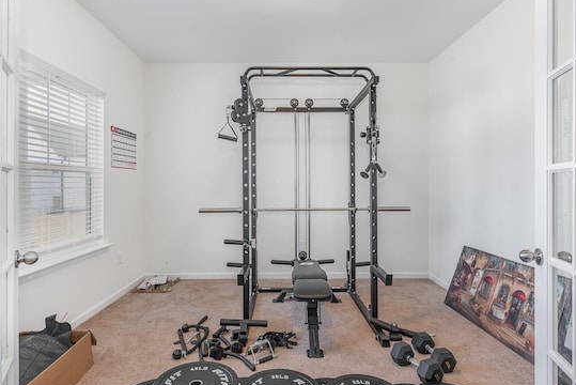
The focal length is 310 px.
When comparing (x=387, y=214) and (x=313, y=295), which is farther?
(x=387, y=214)

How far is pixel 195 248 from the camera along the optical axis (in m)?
3.73

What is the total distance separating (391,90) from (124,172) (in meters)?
3.17

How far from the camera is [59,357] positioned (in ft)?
5.75

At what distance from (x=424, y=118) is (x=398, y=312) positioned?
7.43ft

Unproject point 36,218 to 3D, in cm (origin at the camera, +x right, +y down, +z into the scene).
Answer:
(-182, 19, 224)

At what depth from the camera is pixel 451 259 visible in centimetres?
324

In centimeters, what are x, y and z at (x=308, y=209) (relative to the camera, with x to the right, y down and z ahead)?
(20, 16, 300)

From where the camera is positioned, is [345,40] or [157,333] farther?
[345,40]

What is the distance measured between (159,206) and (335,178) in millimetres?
2144

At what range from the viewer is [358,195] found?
3.67 metres

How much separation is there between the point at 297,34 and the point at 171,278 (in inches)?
120

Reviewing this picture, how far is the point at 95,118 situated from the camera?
112 inches

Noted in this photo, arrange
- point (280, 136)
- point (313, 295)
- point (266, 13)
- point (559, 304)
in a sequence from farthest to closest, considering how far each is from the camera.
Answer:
point (280, 136) > point (266, 13) > point (313, 295) > point (559, 304)

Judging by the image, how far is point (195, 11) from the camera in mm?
2543

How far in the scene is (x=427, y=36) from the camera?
2.99 meters

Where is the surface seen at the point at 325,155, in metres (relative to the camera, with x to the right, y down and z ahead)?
(0.45, -0.44, 3.67)

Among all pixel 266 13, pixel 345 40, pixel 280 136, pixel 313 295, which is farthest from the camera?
pixel 280 136

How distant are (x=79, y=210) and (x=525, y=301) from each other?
362 centimetres

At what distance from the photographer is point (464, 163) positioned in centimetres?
302

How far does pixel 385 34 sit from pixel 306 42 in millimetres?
774

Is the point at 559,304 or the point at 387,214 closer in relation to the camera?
the point at 559,304

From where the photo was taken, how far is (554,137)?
1218 mm
